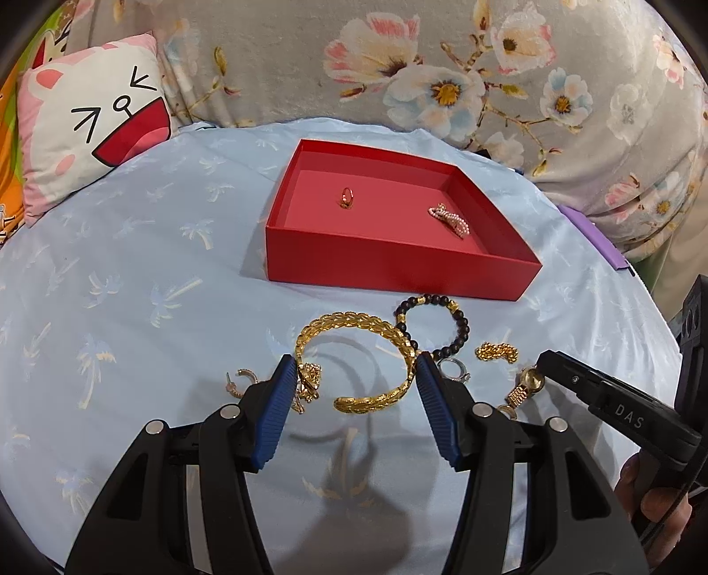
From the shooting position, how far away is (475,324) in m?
0.212

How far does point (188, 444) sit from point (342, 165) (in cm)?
38.3

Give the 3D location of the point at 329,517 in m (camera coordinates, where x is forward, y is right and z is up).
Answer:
(0.099, -0.012, -0.114)

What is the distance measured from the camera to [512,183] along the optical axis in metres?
0.477

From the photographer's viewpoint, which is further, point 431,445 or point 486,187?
point 486,187

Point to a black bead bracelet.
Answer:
(460, 327)

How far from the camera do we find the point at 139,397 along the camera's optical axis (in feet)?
0.380

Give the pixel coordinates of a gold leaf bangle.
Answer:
(354,330)

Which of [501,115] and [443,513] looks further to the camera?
[501,115]

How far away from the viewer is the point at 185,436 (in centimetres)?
6.7

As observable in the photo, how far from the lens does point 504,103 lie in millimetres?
442

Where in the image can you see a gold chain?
(496, 353)

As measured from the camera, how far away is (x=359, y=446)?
0.130 meters

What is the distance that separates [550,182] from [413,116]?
16.30 inches

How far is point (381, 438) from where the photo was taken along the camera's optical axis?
13.5cm

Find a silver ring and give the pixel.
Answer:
(456, 369)

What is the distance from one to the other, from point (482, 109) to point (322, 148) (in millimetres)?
412

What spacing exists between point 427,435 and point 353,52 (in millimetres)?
598

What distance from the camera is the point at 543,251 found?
340 millimetres

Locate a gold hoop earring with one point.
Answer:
(241,381)

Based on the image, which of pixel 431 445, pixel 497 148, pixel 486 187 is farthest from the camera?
pixel 497 148

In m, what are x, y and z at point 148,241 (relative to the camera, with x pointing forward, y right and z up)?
(0.208, -0.201, 0.045)

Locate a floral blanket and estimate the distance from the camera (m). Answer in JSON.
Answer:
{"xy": [443, 67], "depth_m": 0.396}
